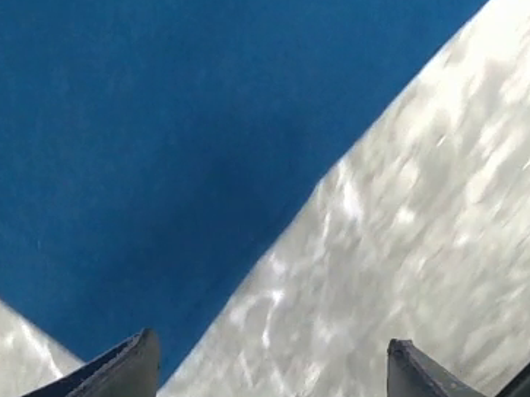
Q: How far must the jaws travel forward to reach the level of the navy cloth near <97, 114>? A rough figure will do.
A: 0.09 metres
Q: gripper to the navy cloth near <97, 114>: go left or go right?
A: Left
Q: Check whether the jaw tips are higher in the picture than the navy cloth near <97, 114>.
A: No
